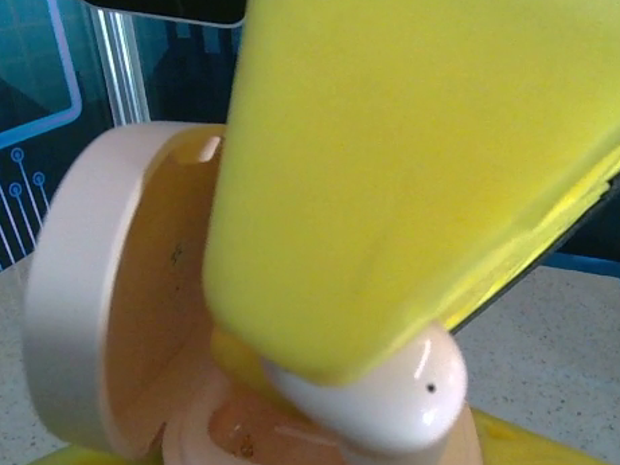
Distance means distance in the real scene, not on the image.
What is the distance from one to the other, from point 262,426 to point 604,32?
5.2 centimetres

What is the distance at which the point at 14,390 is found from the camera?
1.518 feet

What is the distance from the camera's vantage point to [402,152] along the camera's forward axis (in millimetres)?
36

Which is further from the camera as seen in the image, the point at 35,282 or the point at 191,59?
the point at 191,59

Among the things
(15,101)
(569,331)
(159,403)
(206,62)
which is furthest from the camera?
(206,62)

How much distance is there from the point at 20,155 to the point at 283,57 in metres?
0.714

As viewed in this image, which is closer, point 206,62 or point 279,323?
point 279,323

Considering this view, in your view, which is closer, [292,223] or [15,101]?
[292,223]

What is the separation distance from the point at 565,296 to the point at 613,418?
0.557 ft

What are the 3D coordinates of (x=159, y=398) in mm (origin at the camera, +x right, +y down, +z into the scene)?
(-18, 20, 62)

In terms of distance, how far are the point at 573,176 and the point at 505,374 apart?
467 mm

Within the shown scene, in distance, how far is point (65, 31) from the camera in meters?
0.683

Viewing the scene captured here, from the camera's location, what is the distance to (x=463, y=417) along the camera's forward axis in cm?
6.8

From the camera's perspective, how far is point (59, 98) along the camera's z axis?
2.265 feet

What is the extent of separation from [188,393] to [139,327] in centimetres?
1.7

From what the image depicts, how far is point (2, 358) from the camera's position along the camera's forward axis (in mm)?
502

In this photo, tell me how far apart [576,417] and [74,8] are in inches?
29.02

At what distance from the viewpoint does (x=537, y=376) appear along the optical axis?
0.451 metres

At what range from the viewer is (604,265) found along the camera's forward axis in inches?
24.51

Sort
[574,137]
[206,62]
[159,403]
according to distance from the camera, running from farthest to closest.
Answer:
[206,62] > [159,403] > [574,137]

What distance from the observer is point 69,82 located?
702mm

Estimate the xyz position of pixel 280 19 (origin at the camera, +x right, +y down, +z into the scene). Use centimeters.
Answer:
(-0.2, -1.5, 3.7)

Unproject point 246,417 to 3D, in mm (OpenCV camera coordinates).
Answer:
(-8, 23, 63)
